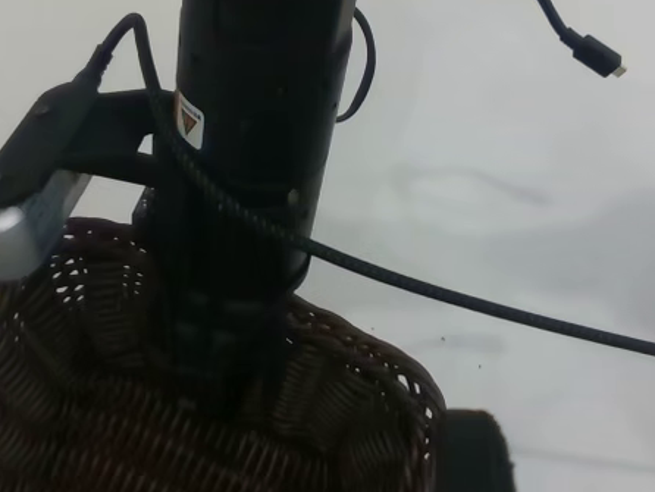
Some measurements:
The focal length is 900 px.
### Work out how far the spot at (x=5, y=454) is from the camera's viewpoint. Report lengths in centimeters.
The depth is 45.9 cm.

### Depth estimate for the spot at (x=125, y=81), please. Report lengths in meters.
It's about 0.619 m away.

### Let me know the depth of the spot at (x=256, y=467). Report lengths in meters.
That's 0.484 m.

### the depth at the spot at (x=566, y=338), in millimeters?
It's about 540 mm away.

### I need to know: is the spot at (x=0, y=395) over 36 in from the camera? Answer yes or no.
No

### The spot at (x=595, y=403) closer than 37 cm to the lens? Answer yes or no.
No

